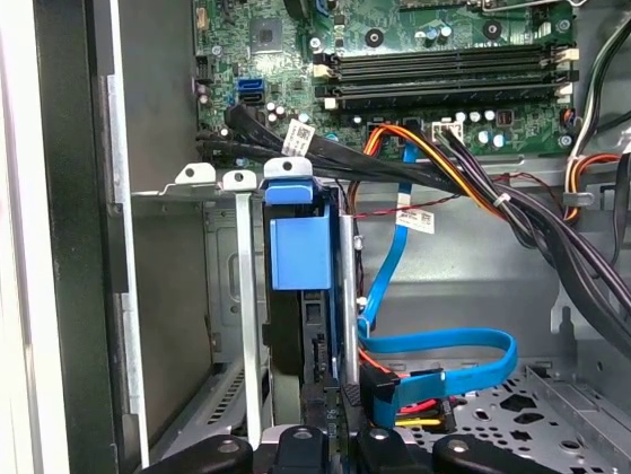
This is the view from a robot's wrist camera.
### depth from camera for the disk at pixel [305, 283]
(in centimetres) Roughly is fine. Return JSON.
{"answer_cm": 16}

### 30 cm — is the spot at [136, 125] closer than that to the camera? Return JSON.
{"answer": true}

### Please give distance of the disk at pixel [305, 283] from the spot at [602, 68]. (in centimetres) Roughly is fine. Return JSON.
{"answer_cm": 25}

### What's the straight distance from the spot at [589, 427] over to the spot at [198, 407] in centimetres? Roughly is fine. Return JSON.
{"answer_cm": 21}

### What's the depth to the spot at [602, 68] in centimetres? Roughly is fine. Return JSON.
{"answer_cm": 28}

### What margin of depth does the spot at [589, 427] have over the spot at [58, 20] in centimetres? Roughly is fine. Return JSON.
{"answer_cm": 8}

